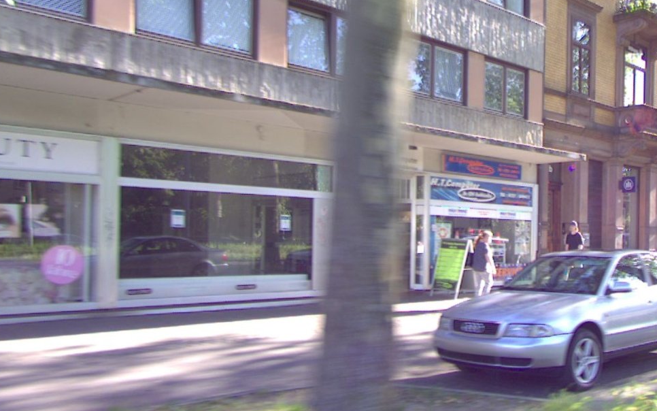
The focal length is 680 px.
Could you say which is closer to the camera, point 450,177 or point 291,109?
point 291,109

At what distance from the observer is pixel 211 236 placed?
720 inches

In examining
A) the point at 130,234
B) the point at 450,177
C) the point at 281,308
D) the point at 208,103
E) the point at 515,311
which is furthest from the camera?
the point at 130,234

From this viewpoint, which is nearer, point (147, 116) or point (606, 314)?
point (606, 314)

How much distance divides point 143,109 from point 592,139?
45.9ft

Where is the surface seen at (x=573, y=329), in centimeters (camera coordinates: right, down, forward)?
(247, 120, 649)

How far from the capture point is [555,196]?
66.8 ft

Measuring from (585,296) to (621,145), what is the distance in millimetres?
16105

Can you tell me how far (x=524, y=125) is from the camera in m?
18.2

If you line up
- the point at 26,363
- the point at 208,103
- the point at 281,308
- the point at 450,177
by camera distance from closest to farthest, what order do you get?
the point at 26,363 → the point at 208,103 → the point at 281,308 → the point at 450,177

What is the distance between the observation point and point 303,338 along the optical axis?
32.4 ft

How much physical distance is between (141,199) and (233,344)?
1681 cm

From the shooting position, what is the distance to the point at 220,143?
13262mm

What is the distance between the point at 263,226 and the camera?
1909cm

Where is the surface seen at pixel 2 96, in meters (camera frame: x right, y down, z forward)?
(-4.79, -1.56, 11.27)

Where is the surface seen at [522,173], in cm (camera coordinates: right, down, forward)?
(543, -87, 1834)

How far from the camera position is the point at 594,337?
6.62 m

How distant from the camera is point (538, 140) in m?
18.5

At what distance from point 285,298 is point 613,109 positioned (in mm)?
13411

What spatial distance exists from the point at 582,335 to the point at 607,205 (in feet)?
53.5

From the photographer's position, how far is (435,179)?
53.8 ft

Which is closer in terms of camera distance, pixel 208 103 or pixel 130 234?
pixel 208 103

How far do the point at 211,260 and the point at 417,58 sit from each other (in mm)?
16323
